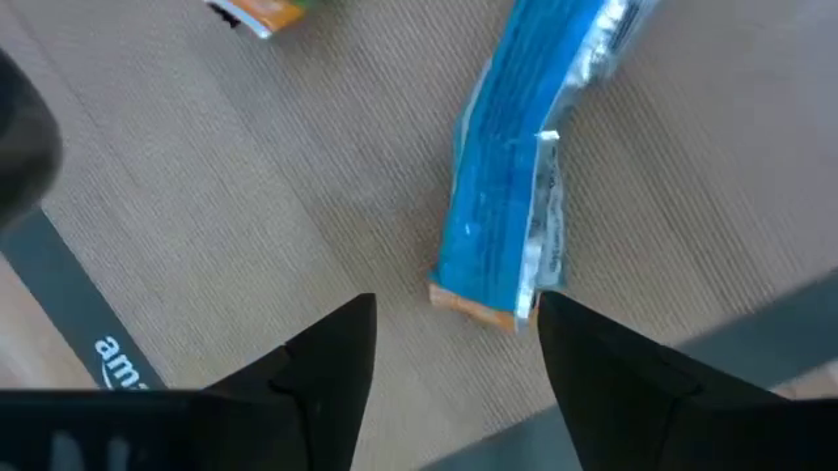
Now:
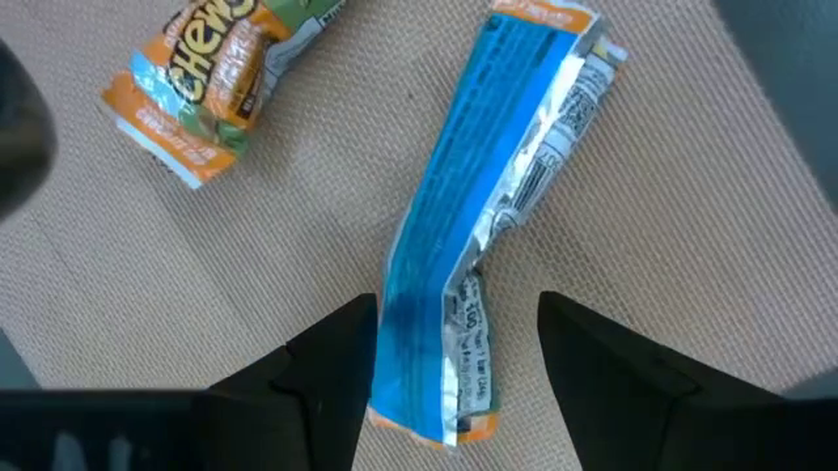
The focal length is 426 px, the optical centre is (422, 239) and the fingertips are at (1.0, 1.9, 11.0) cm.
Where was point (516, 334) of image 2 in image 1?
[591, 204]
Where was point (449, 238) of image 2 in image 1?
[546, 83]
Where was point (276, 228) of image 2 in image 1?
[338, 98]
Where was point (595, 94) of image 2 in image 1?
out of view
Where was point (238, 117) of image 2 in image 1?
out of view
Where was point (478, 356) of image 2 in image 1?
[552, 223]
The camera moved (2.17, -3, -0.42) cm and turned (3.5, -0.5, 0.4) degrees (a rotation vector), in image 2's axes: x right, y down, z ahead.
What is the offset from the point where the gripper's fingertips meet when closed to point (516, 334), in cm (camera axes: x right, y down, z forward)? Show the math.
Match in image 1: (591, 204)
Lens distortion: small
With the camera's turn undone = (591, 204) rotated by (-3.5, 0.5, -0.4) degrees = (595, 229)
Shift in y = 229 − 334 = -105 px
Pixels from centre = 229 − 239 = -10 px
Depth = (focal length × move down − pixels from centre × move ahead) ÷ shift = (426 × (-3) − (-10) × (-0.42)) ÷ (-105) = (-1278 − 4.2) ÷ (-105) = -1282.2 ÷ (-105) = 12.2 cm
Right of the camera = (x − centre x) × depth ÷ focal length = (516 − 422) × 12.2 ÷ 426 = 2.7 cm
Down from the camera = (y − centre y) × depth ÷ focal length = (334 − 239) × 12.2 ÷ 426 = 2.7 cm
From the fingertips = (right, down, depth) − fingertips = (2.7, 2.7, 12.2) − (1.0, 1.9, 11.0) = (1.7, 0.8, 1.2) cm
If I closed now, would that point be between the fingertips? maybe
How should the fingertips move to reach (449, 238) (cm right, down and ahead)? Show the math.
Match in image 1: (546, 83)
Lens distortion: small
With the camera's turn undone = (546, 83) rotated by (-3.5, 0.5, -0.4) degrees = (547, 111)
Shift in y = 111 − 238 = -127 px
Pixels from centre = 111 − 239 = -128 px
Depth = (focal length × move down − pixels from centre × move ahead) ÷ shift = (426 × (-3) − (-128) × (-0.42)) ÷ (-127) = (-1278 − 53.76) ÷ (-127) = -1331.76 ÷ (-127) = 10.5 cm
Right of the camera = (x − centre x) × depth ÷ focal length = (449 − 422) × 10.5 ÷ 426 = 0.7 cm
Down from the camera = (y − centre y) × depth ÷ focal length = (238 − 239) × 10.5 ÷ 426 = 0.0 cm
From the fingertips = (right, down, depth) − fingertips = (0.7, 0.0, 10.5) − (1.0, 1.9, 11.0) = (-0.3, -1.9, -0.5) cm
If I closed now, would that point be between the fingertips? no
